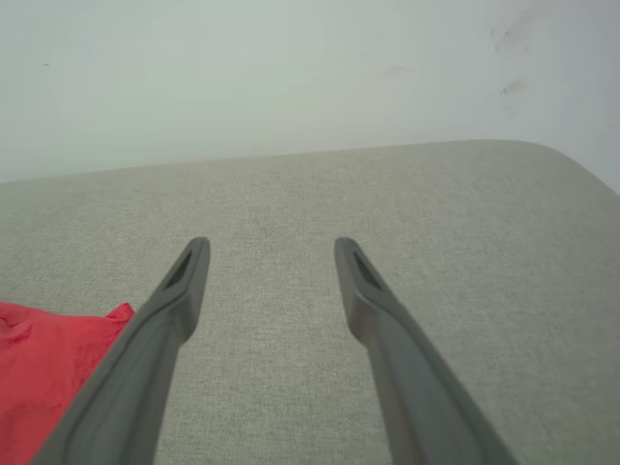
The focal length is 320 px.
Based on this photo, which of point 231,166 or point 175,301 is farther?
point 231,166

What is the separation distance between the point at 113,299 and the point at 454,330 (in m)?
0.28

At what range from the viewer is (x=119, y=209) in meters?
0.38

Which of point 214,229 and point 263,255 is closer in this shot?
point 263,255

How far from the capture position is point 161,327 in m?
0.07

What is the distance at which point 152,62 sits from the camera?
0.53 meters

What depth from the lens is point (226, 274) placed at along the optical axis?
285mm

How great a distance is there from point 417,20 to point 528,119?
10.91 inches

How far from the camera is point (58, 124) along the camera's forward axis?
0.60 meters

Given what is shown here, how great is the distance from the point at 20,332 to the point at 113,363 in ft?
0.83

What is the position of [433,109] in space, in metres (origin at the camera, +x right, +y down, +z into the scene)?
(0.222, -0.224, 0.599)

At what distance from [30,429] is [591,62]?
0.84 m

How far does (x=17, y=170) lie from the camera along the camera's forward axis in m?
0.67

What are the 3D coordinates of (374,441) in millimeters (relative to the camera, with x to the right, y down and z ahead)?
(39, 126, 196)

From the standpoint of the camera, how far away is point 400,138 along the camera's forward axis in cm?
63.0

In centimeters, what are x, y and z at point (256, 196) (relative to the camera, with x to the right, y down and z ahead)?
(-6.6, -4.5, 38.2)

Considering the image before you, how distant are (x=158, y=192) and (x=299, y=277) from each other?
0.25 m

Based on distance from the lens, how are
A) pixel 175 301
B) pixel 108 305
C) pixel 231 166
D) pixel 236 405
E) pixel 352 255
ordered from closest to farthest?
pixel 175 301 < pixel 352 255 < pixel 236 405 < pixel 108 305 < pixel 231 166

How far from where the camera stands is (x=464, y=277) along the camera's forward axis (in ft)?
0.92

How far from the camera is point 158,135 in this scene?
2.019ft

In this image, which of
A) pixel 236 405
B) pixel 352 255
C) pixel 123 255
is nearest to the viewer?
pixel 352 255

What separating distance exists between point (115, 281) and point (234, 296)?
0.408 ft

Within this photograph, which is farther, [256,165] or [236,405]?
[256,165]
